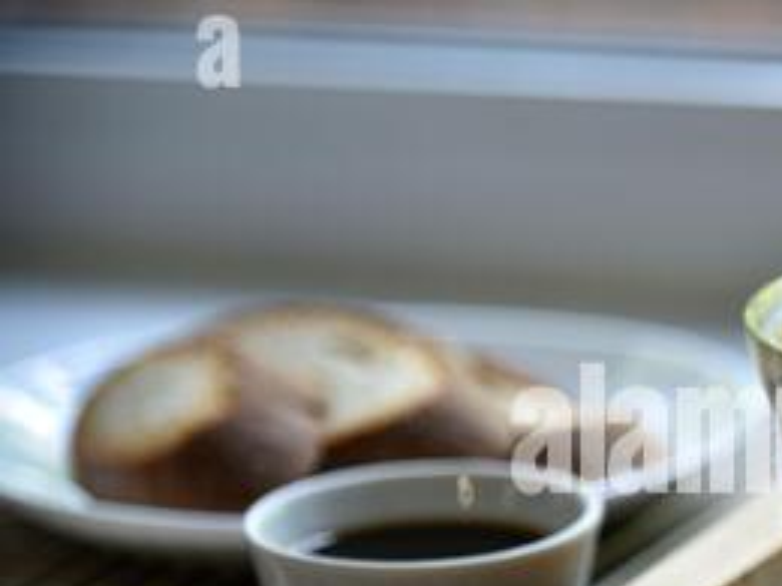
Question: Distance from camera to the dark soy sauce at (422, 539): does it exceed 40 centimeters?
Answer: yes

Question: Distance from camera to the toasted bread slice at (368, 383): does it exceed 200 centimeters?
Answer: no

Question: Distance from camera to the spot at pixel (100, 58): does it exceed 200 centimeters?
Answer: no

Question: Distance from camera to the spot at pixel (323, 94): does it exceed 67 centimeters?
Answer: yes

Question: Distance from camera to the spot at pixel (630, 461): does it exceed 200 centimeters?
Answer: no

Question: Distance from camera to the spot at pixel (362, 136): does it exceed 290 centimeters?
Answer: no

